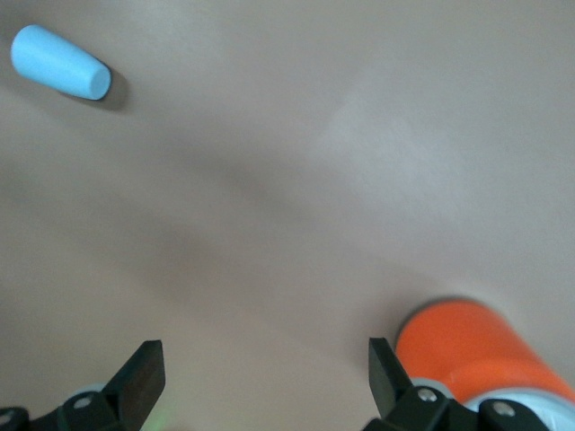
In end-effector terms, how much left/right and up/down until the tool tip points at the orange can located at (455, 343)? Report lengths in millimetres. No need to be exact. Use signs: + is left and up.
-221, -129
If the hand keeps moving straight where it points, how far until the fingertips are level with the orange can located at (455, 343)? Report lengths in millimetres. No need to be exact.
253
